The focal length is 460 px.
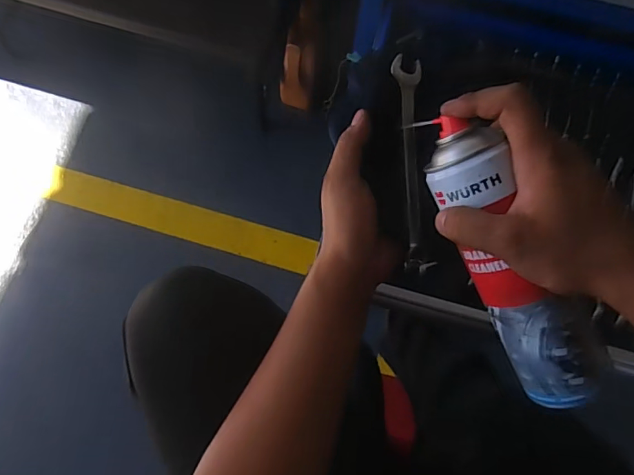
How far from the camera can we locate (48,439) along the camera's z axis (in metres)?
1.38

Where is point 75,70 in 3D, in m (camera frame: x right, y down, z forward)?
(-0.732, -0.506, 1.403)

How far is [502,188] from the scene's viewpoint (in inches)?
11.79

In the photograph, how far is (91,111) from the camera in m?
1.44

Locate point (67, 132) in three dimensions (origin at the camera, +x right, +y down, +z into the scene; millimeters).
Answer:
(-772, -324, 1431)

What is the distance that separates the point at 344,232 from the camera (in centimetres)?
36.3

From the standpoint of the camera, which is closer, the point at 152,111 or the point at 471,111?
the point at 471,111

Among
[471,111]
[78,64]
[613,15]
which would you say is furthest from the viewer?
[78,64]

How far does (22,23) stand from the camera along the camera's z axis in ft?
4.33

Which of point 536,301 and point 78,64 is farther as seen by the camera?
point 78,64

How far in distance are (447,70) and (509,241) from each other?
1.385 ft

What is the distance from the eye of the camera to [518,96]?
0.28m

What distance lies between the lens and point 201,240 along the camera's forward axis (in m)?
1.43

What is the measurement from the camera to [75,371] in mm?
1419

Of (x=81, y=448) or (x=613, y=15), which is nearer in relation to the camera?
(x=613, y=15)

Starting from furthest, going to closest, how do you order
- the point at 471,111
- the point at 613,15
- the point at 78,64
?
the point at 78,64, the point at 613,15, the point at 471,111

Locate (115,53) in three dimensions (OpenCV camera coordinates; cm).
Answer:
(-61.1, -55.8, 140.6)

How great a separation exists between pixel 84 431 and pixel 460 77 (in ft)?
4.84

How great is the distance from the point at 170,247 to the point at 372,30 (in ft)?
3.38

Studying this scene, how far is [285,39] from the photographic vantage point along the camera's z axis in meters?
1.26

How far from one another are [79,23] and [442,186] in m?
1.41

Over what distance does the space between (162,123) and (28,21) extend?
440 millimetres

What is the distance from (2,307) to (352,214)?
1330 mm
